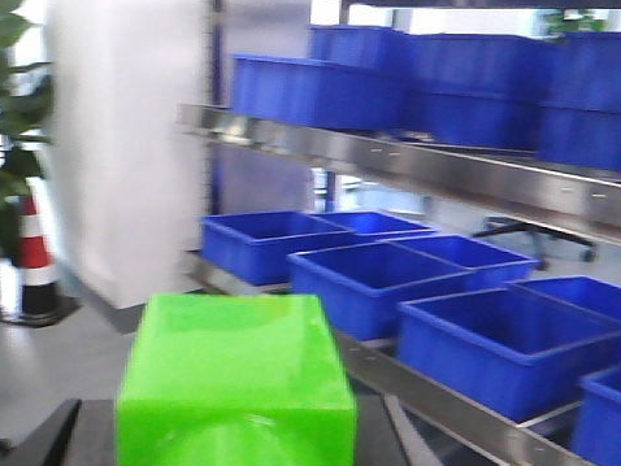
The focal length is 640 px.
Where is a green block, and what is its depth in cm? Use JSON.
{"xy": [234, 365], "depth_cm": 9.2}
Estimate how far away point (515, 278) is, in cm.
204.5
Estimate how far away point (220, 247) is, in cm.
212.5
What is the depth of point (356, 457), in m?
0.096
